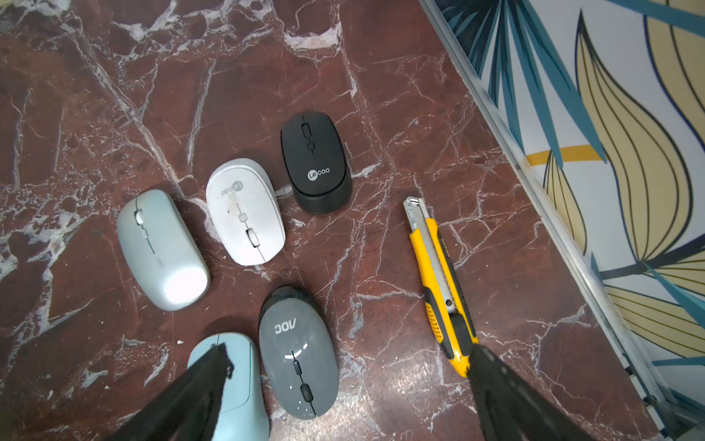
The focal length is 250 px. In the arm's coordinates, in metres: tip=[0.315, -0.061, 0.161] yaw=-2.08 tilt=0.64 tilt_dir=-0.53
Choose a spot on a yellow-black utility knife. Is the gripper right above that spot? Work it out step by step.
Yellow-black utility knife: pixel (438, 282)
Going straight down, the gripper lands at: (345, 301)
Error right in the image ≈ 0.086 m
Error up in the image ≈ 0.019 m
Image right, in the arm's axes = (cos(yaw), sin(yaw)) = (cos(-2.08), sin(-2.08)) = (-0.487, -0.873)
Image up, in the arm's axes = (-sin(yaw), cos(yaw)) = (0.873, -0.487)
Move = error right · image right + error up · image up = 0.086 · (-0.487, -0.873) + 0.019 · (0.873, -0.487) = (-0.025, -0.084) m
Target = tip + move = (0.315, -0.061) + (-0.025, -0.084) = (0.290, -0.145) m
Distance to move = √((-0.025)² + (-0.084)²) = 0.088 m
Lined up (within 0.02 m)? 0.088 ≥ 0.02, so no
